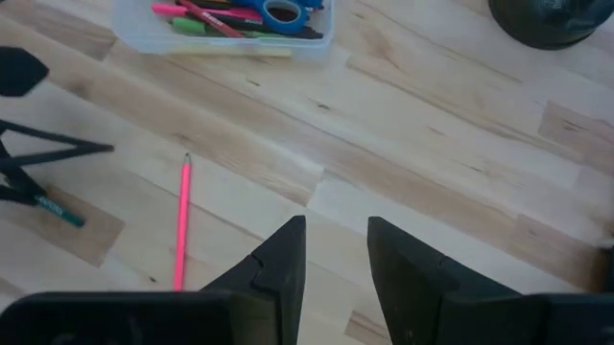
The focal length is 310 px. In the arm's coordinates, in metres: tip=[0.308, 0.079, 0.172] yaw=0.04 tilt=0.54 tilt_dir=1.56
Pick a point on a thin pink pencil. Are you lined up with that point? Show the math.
Thin pink pencil: pixel (186, 171)
Going straight down, the gripper lands at: (311, 229)
Gap right in the image ≈ -0.123 m
Gap up in the image ≈ 0.056 m
Image right, in the arm's axes = (cos(yaw), sin(yaw)) = (cos(0.04), sin(0.04)) = (0.999, 0.040)
Image up, in the arm's axes = (-sin(yaw), cos(yaw)) = (-0.040, 0.999)
Move = gap right × image right + gap up × image up = -0.123 × (0.999, 0.040) + 0.056 × (-0.040, 0.999) = (-0.125, 0.051) m
Goal = tip + move = (0.308, 0.079) + (-0.125, 0.051) = (0.183, 0.130) m
Length of the move = √((-0.125)² + 0.051²) = 0.135 m
Lined up (within 0.02 m)? 0.135 ≥ 0.02, so no
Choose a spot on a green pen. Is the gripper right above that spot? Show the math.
Green pen: pixel (193, 27)
Going straight down, the gripper lands at: (311, 229)
Gap right in the image ≈ -0.126 m
Gap up in the image ≈ 0.209 m
Image right, in the arm's axes = (cos(yaw), sin(yaw)) = (cos(0.04), sin(0.04)) = (0.999, 0.040)
Image up, in the arm's axes = (-sin(yaw), cos(yaw)) = (-0.040, 0.999)
Move = gap right × image right + gap up × image up = -0.126 × (0.999, 0.040) + 0.209 × (-0.040, 0.999) = (-0.134, 0.204) m
Goal = tip + move = (0.308, 0.079) + (-0.134, 0.204) = (0.174, 0.283) m
Length of the move = √((-0.134)² + 0.204²) = 0.244 m
Lined up (within 0.02 m)? 0.244 ≥ 0.02, so no
